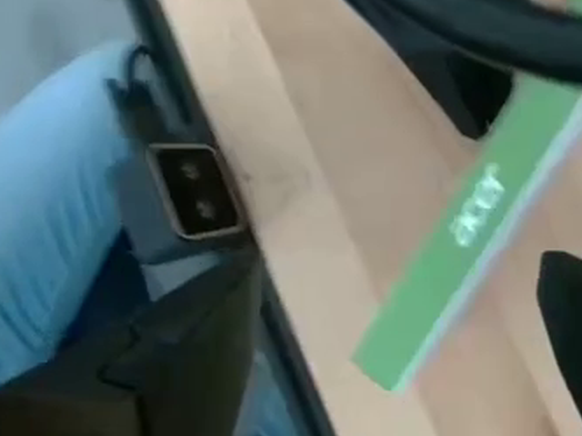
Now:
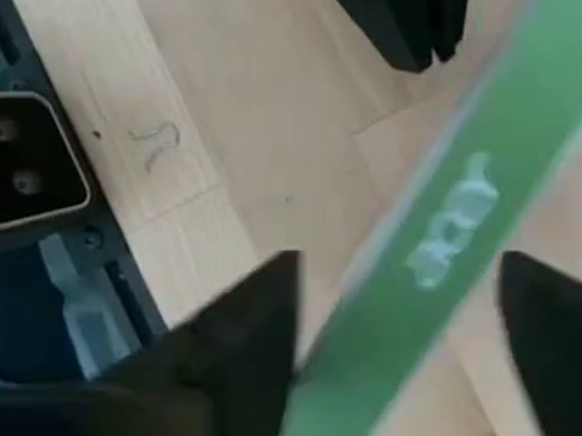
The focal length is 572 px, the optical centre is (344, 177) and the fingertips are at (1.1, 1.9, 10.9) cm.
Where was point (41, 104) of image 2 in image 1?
[211, 153]
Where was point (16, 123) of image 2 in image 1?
[197, 167]
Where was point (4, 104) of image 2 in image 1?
[190, 153]
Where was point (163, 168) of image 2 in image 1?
[295, 203]
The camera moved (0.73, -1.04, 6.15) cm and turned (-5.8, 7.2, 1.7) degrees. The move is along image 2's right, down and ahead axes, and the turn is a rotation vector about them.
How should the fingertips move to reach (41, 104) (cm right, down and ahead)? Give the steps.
In image 1: (211, 153)
Lens distortion: small
With the camera's turn undone = (211, 153) rotated by (5.8, -7.2, -1.7) degrees = (129, 98)
Parallax in x = 129 - 41 = 88 px
Pixels from centre = 129 - 344 = -215 px
Depth = (focal length * move right - pixels from centre * move ahead) / parallax = (572 * 0.73 - (-215) * 6.15) / 88 = (417.56 - (-1322.25)) / 88 = 1739.81 / 88 = 19.8 cm
Right of the camera = (x - centre x) * depth / focal length = (41 - 344) * 19.8 / 572 = -10.5 cm
Down from the camera = (y - centre y) * depth / focal length = (104 - 177) * 19.8 / 572 = -2.5 cm
From the fingertips = (right, down, depth) - fingertips = (-10.5, -2.5, 19.8) - (1.1, 1.9, 10.9) = (-11.6, -4.4, 8.9) cm
Between the fingers? no
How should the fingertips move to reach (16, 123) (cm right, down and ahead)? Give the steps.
In image 1: (197, 167)
Lens distortion: small
With the camera's turn undone = (197, 167) rotated by (5.8, -7.2, -1.7) degrees = (115, 113)
Parallax in x = 115 - 16 = 99 px
Pixels from centre = 115 - 344 = -229 px
Depth = (focal length * move right - pixels from centre * move ahead) / parallax = (572 * 0.73 - (-229) * 6.15) / 99 = (417.56 - (-1408.35)) / 99 = 1825.91 / 99 = 18.4 cm
Right of the camera = (x - centre x) * depth / focal length = (16 - 344) * 18.4 / 572 = -10.6 cm
Down from the camera = (y - centre y) * depth / focal length = (123 - 177) * 18.4 / 572 = -1.7 cm
From the fingertips = (right, down, depth) - fingertips = (-10.6, -1.7, 18.4) - (1.1, 1.9, 10.9) = (-11.7, -3.6, 7.5) cm
Between the fingers? no
